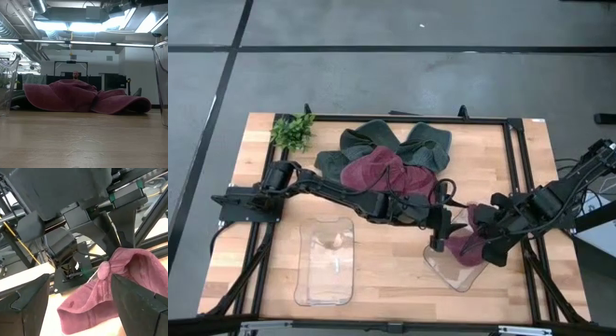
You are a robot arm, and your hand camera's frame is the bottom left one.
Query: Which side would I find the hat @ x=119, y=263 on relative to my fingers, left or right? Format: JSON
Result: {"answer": "right"}
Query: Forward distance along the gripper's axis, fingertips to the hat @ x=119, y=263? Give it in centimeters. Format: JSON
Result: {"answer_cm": 3.9}
